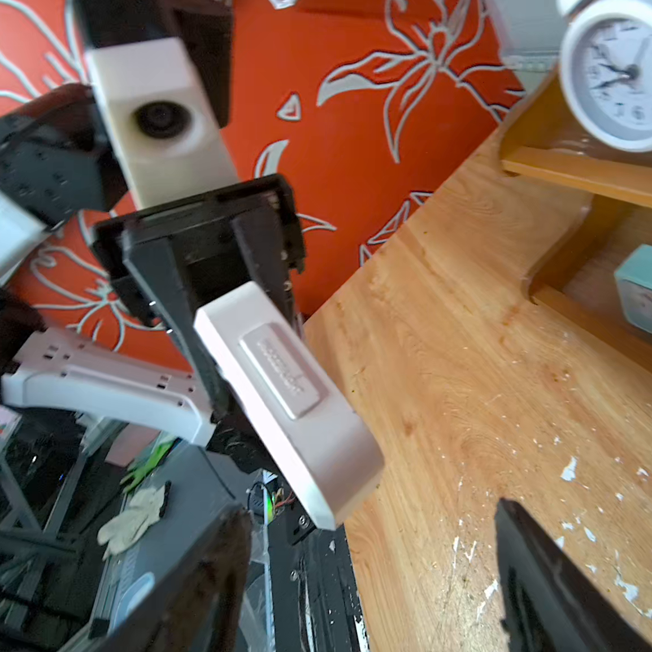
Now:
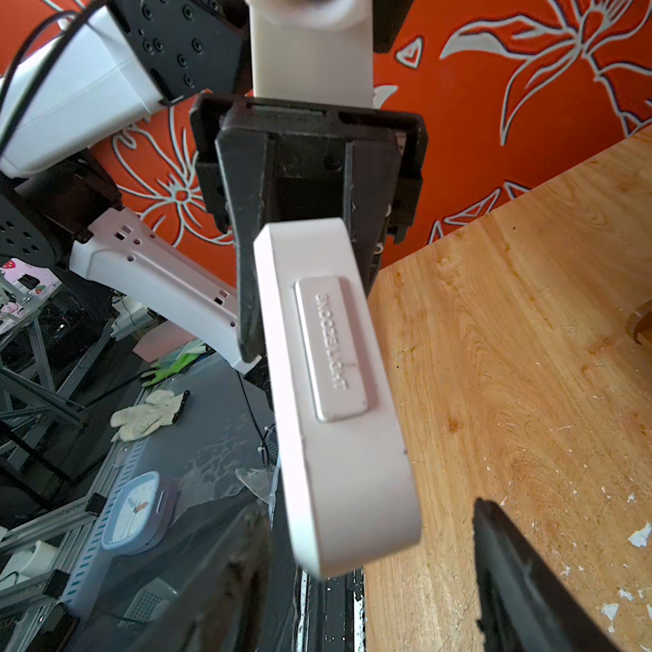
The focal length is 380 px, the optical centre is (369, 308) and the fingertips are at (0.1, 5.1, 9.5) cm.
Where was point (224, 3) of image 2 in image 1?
[72, 137]
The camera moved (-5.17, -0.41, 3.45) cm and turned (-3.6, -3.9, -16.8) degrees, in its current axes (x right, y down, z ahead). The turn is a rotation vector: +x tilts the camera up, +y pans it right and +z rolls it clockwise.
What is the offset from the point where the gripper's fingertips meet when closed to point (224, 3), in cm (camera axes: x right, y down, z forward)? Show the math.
In image 1: (72, 137)
Lens distortion: small
With the camera's turn undone = (72, 137) rotated by (3.6, 3.9, 16.8) degrees = (165, 41)
Disparity in x = 165 − 224 = -59 px
Pixels from centre = 165 − 369 = -204 px
Depth = (focal length × move right − pixels from centre × move ahead) ÷ disparity = (380 × (-5.17) − (-204) × 3.45) ÷ (-59) = (-1964.6 − (-703.8)) ÷ (-59) = -1260.8 ÷ (-59) = 21.4 cm
Right of the camera ≈ -8.2 cm
Down from the camera ≈ -16.0 cm
From the fingertips = (right, down, depth) − fingertips = (-8.2, -16.0, 21.4) − (0.1, 5.1, 9.5) = (-8.3, -21.1, 11.9) cm
Is that point where the fingertips would close? no
